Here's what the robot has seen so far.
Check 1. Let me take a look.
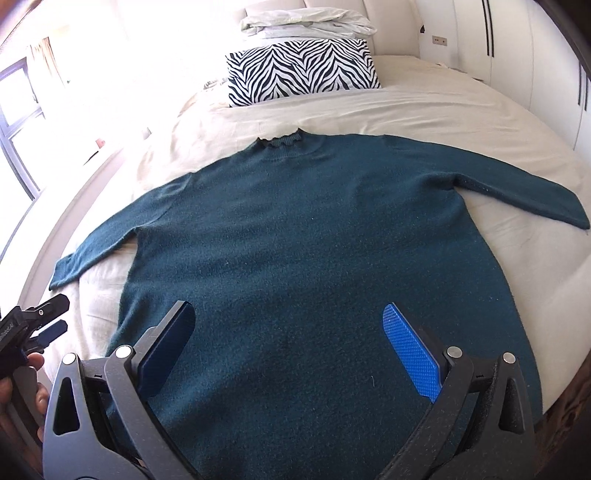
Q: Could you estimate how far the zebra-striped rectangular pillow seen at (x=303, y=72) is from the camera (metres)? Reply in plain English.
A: In camera coordinates, the zebra-striped rectangular pillow seen at (x=303, y=72) has a depth of 0.692 meters.
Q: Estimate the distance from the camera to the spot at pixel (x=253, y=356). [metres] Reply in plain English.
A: The camera's distance to the spot at pixel (x=253, y=356) comes out to 0.211 meters.
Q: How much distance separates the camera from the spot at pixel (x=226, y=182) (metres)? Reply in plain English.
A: The camera sees the spot at pixel (x=226, y=182) at a depth of 0.426 meters.
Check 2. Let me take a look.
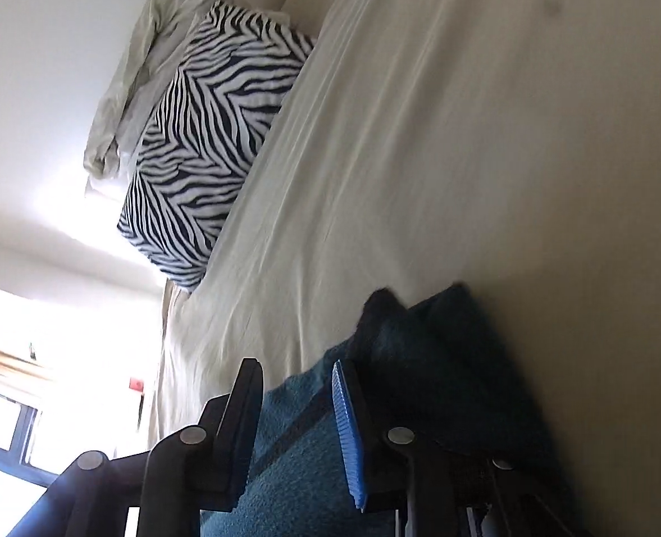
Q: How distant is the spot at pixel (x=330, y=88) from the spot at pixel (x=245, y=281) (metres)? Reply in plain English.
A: In the real scene, the spot at pixel (x=245, y=281) and the spot at pixel (x=330, y=88) are separated by 0.204 meters, point to point.
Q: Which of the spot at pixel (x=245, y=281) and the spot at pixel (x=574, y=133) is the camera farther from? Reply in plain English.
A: Comparing the spot at pixel (x=245, y=281) with the spot at pixel (x=574, y=133), the object at greater depth is the spot at pixel (x=245, y=281).
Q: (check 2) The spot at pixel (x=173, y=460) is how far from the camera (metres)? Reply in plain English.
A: Seen from the camera, the spot at pixel (x=173, y=460) lies at a depth of 0.061 meters.
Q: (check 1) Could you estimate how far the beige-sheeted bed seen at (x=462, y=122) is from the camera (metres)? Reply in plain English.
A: By my estimate, the beige-sheeted bed seen at (x=462, y=122) is 0.401 meters from the camera.
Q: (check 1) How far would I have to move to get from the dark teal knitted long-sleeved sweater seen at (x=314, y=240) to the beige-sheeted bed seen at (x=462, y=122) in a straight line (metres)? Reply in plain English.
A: The distance of the dark teal knitted long-sleeved sweater seen at (x=314, y=240) from the beige-sheeted bed seen at (x=462, y=122) is about 0.532 meters.
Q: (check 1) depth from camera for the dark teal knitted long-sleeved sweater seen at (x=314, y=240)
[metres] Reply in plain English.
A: The dark teal knitted long-sleeved sweater seen at (x=314, y=240) has a depth from the camera of 0.290 meters.
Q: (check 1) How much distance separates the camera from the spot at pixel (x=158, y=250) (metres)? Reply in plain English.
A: The spot at pixel (x=158, y=250) sits 0.352 meters from the camera.
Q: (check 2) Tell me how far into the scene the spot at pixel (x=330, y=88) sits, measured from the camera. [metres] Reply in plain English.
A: The spot at pixel (x=330, y=88) has a depth from the camera of 0.288 meters.
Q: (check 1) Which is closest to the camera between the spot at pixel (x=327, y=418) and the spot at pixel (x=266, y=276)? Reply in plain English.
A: Weighing the spot at pixel (x=327, y=418) against the spot at pixel (x=266, y=276) for camera distance, the nearer is the spot at pixel (x=327, y=418).
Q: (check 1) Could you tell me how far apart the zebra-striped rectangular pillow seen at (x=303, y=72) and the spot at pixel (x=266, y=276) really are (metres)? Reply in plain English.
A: The straight-line distance between the zebra-striped rectangular pillow seen at (x=303, y=72) and the spot at pixel (x=266, y=276) is 0.794 meters.
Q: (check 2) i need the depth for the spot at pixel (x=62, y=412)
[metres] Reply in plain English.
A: Looking through the camera, the spot at pixel (x=62, y=412) is about 1.946 meters away.
